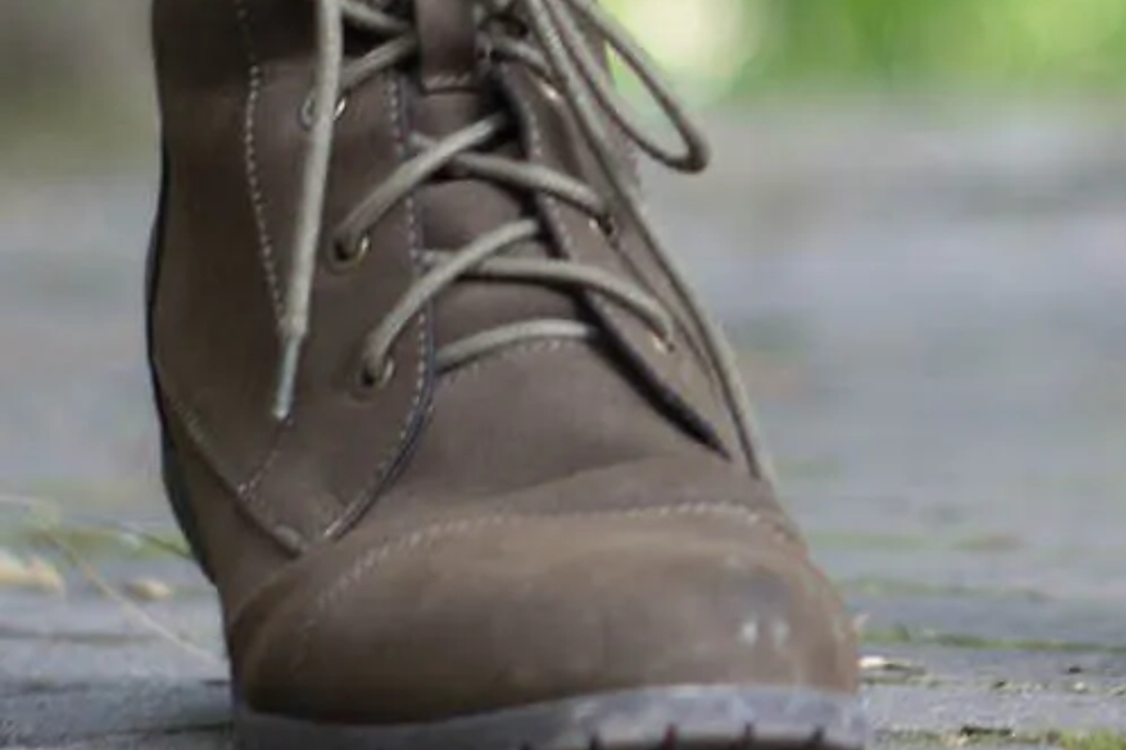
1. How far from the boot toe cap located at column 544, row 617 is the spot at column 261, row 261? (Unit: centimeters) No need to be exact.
~11cm
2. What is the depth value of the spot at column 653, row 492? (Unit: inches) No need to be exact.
40in from the camera.
